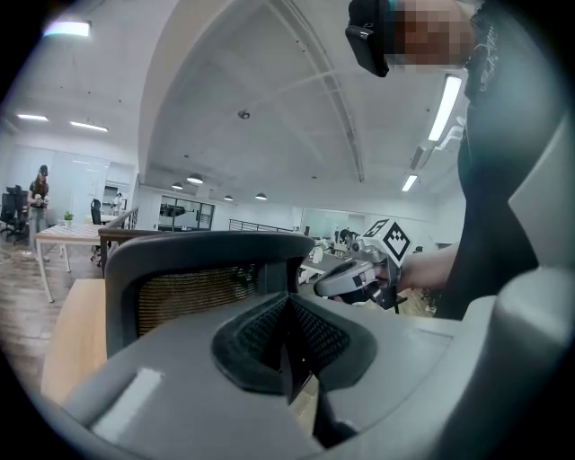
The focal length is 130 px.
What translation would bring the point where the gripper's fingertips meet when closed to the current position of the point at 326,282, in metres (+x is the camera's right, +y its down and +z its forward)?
(0.056, 0.035, 0.097)

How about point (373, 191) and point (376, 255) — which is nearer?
point (376, 255)

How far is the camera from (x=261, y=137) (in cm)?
332.4

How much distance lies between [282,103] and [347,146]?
2002mm

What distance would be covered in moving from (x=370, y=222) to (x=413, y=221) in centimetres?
172.4

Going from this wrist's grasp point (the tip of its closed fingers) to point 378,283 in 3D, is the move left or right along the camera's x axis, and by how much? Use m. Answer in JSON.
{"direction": "right", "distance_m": 0.159}

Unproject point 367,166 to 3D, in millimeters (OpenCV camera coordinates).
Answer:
(2601, -1984, 3778)

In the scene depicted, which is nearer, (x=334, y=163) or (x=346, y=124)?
(x=346, y=124)

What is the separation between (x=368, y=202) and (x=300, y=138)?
3711mm

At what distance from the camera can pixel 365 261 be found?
0.709 ft

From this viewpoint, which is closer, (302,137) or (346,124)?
(346,124)

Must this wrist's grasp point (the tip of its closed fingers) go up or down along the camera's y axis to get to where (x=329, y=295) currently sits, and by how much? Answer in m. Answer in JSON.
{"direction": "down", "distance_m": 0.057}

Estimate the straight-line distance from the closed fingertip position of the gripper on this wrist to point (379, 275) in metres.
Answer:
0.180

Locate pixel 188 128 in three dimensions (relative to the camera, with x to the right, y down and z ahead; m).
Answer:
(-2.682, -2.717, 2.678)

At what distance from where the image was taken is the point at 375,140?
251.9cm

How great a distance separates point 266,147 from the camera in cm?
383.9

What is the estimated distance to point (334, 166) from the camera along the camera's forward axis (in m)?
4.385

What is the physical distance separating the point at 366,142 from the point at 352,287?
12.406 feet

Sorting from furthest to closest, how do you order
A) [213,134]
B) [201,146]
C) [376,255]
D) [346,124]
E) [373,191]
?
[373,191] → [201,146] → [213,134] → [346,124] → [376,255]

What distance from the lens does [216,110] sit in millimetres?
2205

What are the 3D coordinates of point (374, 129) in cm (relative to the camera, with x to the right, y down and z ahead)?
(184.1, -208.5, 220.3)

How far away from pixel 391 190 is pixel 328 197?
265.0 centimetres

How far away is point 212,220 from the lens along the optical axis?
6.732 m

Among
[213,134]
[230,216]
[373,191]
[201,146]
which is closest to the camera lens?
[213,134]

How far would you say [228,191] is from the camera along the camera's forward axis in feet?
21.071

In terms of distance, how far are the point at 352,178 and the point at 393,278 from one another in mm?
5797

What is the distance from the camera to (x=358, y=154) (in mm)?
3150
